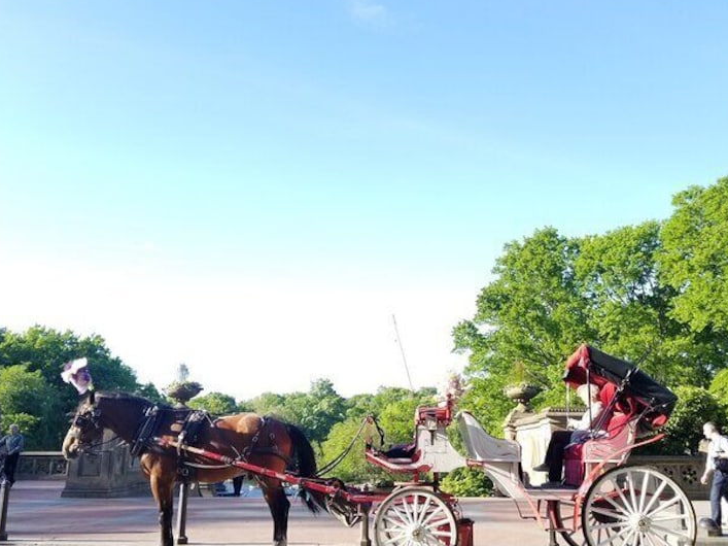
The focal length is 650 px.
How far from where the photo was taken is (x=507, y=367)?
36.1 meters

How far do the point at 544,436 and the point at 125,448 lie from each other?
636 inches

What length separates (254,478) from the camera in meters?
8.51

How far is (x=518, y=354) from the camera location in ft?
118

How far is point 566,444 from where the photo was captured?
8.58m

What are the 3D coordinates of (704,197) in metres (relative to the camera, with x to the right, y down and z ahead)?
(15.81, -3.51, 30.20)

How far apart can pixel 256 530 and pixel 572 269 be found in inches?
1201

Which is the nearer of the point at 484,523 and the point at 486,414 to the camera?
the point at 484,523

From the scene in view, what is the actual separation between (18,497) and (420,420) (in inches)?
643

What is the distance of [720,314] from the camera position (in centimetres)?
2650

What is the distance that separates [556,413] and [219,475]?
37.3ft

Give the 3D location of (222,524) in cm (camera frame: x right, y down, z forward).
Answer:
(-282, 504, 1306)

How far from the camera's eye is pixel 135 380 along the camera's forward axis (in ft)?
258

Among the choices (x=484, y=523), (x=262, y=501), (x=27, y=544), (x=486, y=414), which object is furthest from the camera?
(x=486, y=414)

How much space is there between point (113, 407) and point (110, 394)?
25 cm

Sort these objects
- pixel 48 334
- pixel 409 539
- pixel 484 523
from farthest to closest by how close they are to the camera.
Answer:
1. pixel 48 334
2. pixel 484 523
3. pixel 409 539

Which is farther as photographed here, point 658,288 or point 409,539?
point 658,288

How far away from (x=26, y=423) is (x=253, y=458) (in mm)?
46530

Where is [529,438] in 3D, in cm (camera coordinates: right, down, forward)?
(245, 245, 963)

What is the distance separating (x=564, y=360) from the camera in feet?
113

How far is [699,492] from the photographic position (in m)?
18.8

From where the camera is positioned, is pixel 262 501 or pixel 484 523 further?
pixel 262 501

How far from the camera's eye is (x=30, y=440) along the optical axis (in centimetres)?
5083
